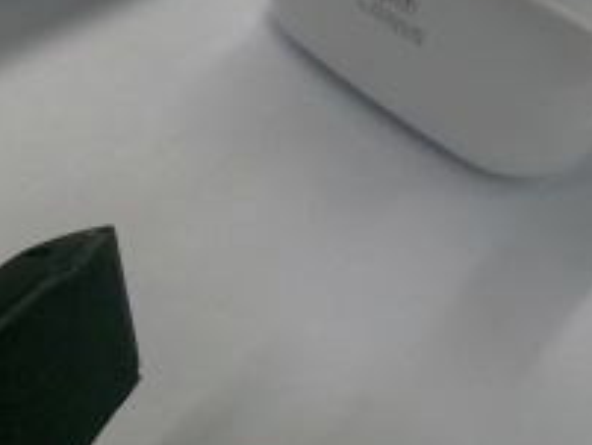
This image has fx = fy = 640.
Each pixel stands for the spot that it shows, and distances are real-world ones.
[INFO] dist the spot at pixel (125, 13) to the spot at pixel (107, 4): 0.6cm.
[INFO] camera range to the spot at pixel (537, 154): 15.1cm.
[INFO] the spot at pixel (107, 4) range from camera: 19.7cm.
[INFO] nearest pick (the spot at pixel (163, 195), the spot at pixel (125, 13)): The spot at pixel (163, 195).
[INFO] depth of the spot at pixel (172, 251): 14.8cm.
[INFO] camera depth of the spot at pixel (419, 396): 12.9cm.
